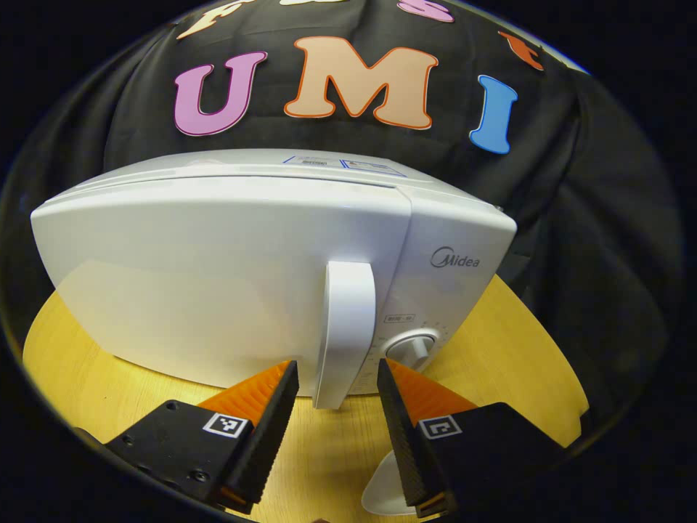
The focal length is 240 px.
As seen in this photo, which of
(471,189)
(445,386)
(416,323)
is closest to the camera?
(416,323)

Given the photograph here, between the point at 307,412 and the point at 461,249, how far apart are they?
0.770 ft

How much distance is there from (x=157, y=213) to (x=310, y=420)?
250mm

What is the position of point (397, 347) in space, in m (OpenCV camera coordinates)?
(0.034, 0.067, 0.147)

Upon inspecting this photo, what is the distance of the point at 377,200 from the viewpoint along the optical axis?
3.53 inches

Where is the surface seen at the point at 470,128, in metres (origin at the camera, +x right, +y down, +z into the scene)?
(0.325, -0.397, 0.449)

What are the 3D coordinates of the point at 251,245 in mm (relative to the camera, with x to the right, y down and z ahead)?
(-42, -8, 95)

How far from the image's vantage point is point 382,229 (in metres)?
0.094

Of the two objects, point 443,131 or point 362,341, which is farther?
point 443,131

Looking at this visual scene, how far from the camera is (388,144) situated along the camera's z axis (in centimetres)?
48.7

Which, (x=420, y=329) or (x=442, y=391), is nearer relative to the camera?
(x=442, y=391)

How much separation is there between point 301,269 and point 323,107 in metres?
0.537

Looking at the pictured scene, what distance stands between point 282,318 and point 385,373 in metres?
0.072

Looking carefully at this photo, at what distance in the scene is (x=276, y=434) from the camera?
7.3 centimetres

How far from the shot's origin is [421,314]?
0.133 metres

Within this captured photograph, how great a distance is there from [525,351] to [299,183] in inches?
18.56

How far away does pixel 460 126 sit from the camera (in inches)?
17.70

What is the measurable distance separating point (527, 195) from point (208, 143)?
96.6cm

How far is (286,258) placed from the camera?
3.97 inches

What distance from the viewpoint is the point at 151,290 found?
10.5cm

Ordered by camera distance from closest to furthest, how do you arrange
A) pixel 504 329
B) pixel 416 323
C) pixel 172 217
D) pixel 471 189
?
1. pixel 172 217
2. pixel 416 323
3. pixel 504 329
4. pixel 471 189

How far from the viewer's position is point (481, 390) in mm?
243

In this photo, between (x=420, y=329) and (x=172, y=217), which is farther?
(x=420, y=329)
